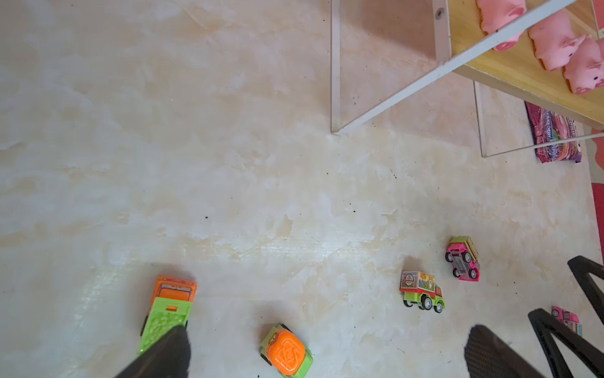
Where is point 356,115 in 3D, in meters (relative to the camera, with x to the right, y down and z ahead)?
(0.069, -0.087, 0.348)

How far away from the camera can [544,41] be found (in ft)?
0.753

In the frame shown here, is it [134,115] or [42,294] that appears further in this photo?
[134,115]

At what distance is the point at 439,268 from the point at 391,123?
0.192 metres

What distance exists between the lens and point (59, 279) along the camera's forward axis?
22.3 cm

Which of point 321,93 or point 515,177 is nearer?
point 321,93

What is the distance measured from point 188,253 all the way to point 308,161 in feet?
0.466

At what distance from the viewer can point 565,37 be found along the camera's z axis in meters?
0.219

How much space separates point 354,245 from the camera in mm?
322

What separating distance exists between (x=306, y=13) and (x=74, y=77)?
0.238 metres

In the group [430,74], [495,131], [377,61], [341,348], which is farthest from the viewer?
[495,131]

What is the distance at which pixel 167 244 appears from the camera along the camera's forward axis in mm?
251

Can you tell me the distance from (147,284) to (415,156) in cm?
32.9

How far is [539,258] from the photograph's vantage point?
1.536ft

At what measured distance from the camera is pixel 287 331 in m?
0.251

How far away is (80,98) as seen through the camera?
9.45 inches

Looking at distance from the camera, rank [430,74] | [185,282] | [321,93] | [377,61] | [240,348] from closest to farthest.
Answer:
[430,74], [185,282], [240,348], [321,93], [377,61]

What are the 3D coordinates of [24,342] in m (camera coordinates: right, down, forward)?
(-0.180, 0.093, 0.213)

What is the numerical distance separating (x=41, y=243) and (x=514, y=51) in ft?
1.282

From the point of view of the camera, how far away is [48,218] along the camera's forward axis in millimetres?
225

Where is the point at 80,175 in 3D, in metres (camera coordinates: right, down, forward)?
(-0.166, -0.010, 0.235)

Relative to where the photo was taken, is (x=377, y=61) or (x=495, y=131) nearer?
(x=377, y=61)

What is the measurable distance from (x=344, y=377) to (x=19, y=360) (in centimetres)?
25.4
